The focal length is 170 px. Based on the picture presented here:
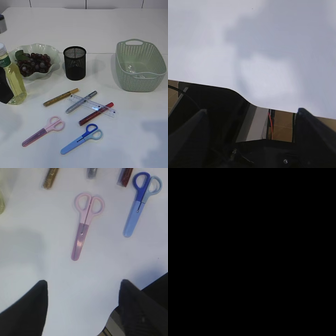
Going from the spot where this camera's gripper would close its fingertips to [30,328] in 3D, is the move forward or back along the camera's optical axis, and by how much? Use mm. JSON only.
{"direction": "back", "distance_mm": 38}

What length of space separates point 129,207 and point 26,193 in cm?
18.7

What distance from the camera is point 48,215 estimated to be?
30.3 centimetres

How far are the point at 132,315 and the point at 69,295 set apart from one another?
0.772ft

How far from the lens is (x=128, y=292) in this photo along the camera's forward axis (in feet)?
0.327

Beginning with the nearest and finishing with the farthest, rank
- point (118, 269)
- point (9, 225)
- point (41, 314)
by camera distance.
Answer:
1. point (41, 314)
2. point (9, 225)
3. point (118, 269)

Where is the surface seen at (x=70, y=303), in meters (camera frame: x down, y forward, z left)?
(0.094, 0.320, 0.025)

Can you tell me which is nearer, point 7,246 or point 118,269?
point 7,246

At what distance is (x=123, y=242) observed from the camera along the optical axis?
1.061 ft

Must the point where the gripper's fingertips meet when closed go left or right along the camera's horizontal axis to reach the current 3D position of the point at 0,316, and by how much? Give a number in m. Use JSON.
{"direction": "left", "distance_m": 0.036}

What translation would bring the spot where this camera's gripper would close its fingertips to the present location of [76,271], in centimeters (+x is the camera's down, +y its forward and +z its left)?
(0.9, 19.5, 1.4)

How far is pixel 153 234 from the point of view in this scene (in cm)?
32.9

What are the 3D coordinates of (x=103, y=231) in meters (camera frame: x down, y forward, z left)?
(-0.037, 0.317, -0.035)

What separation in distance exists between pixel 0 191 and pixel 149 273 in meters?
0.307

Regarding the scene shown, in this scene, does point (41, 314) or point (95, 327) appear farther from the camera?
point (95, 327)

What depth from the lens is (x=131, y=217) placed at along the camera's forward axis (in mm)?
315

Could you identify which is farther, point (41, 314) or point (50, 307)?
point (50, 307)

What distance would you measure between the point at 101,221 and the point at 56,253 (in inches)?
3.97

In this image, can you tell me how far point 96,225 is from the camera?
315 mm

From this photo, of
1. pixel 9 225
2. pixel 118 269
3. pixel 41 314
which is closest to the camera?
pixel 41 314

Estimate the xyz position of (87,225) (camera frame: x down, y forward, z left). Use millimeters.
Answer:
(-48, 308, -6)

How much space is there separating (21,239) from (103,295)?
180mm

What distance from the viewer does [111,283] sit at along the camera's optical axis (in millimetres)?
327

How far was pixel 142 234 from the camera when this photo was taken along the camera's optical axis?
32.6 centimetres

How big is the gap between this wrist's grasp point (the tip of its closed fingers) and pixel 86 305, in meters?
0.215

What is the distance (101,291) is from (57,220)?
15.3 cm

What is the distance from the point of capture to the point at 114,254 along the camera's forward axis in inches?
12.72
